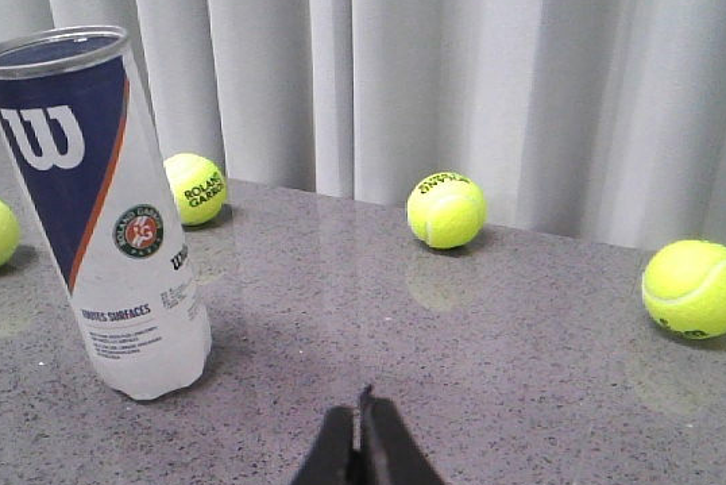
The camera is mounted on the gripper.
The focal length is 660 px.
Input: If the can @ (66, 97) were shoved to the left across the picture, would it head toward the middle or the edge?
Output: the edge
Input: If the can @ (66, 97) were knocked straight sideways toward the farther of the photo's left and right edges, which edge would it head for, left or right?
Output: right
